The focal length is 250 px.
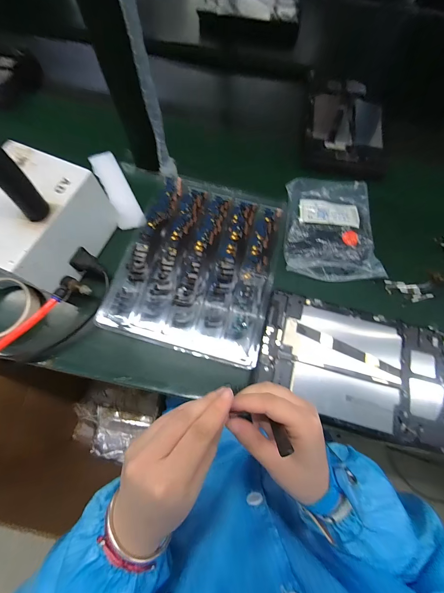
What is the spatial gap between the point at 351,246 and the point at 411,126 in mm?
869

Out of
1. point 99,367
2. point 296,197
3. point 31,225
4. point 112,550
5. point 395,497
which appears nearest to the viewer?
point 112,550

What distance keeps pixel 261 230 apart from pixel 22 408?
2.738 ft

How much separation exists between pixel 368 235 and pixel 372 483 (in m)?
0.336

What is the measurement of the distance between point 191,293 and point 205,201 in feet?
0.536

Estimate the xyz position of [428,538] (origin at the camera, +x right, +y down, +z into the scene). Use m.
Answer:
(0.207, 0.242, 0.248)

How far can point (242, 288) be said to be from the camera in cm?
36.5

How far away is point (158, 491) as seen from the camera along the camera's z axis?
0.512ft

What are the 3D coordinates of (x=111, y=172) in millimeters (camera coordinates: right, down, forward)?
(-190, -214, 423)

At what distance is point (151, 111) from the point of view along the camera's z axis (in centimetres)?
34.0

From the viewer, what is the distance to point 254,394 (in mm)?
211

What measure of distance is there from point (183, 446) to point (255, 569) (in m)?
0.151

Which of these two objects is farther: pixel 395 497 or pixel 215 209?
pixel 215 209

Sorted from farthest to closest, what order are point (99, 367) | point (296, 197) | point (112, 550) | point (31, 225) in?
point (296, 197)
point (99, 367)
point (31, 225)
point (112, 550)

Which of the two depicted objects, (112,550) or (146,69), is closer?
(112,550)

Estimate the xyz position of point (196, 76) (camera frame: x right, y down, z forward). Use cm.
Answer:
(-9.4, -80.6, 89.9)

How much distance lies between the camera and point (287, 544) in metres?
0.229

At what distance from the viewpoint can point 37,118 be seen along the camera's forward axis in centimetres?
46.5

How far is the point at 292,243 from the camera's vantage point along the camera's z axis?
391 mm

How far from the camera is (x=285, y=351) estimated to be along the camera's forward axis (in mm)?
320

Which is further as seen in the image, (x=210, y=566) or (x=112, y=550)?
(x=210, y=566)

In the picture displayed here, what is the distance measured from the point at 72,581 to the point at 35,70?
31.41 inches

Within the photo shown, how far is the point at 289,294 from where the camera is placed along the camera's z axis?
0.347 m
